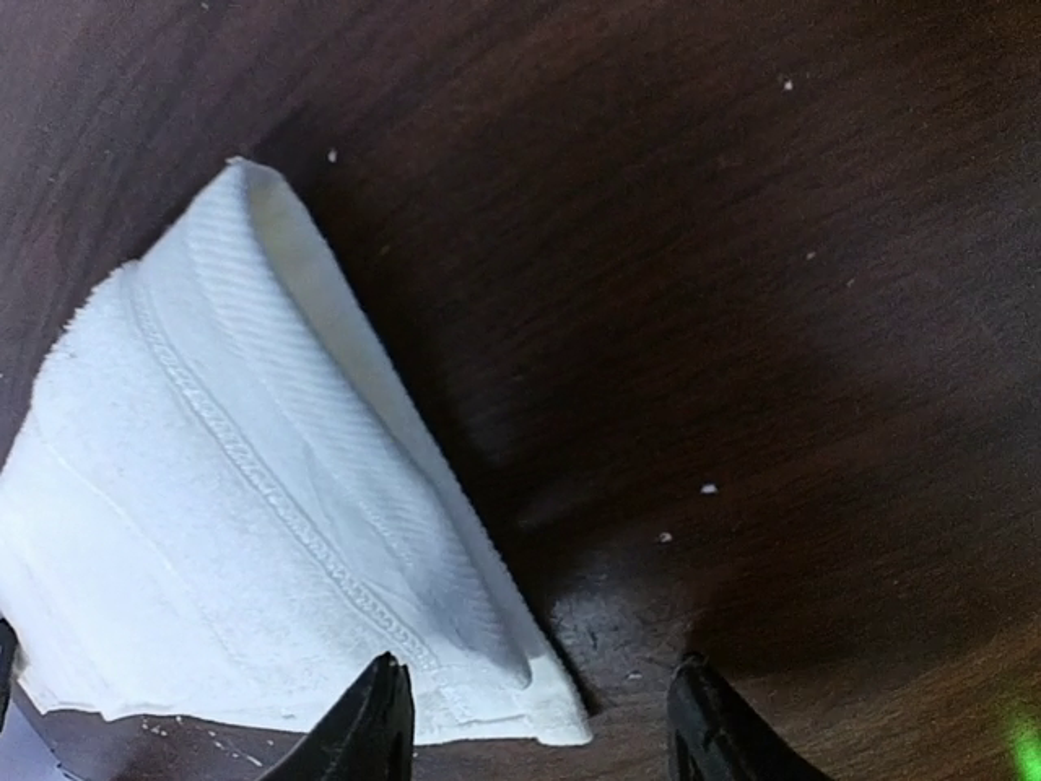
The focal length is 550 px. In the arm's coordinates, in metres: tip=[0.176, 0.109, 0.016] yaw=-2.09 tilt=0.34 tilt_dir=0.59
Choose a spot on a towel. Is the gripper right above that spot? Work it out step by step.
Towel: pixel (239, 519)
Where the gripper would land: (550, 652)
Gap right in the image ≈ -0.070 m
Gap up in the image ≈ 0.020 m
Image right, in the arm's axes = (cos(yaw), sin(yaw)) = (cos(-2.09), sin(-2.09)) = (-0.496, -0.868)
Image up, in the arm's axes = (-sin(yaw), cos(yaw)) = (0.868, -0.496)
Move = gap right × image right + gap up × image up = -0.070 × (-0.496, -0.868) + 0.020 × (0.868, -0.496) = (0.052, 0.051) m
Goal = tip + move = (0.176, 0.109) + (0.052, 0.051) = (0.228, 0.160) m
Distance to move = √(0.052² + 0.051²) = 0.073 m
Lined up (within 0.02 m)? 0.073 ≥ 0.02, so no
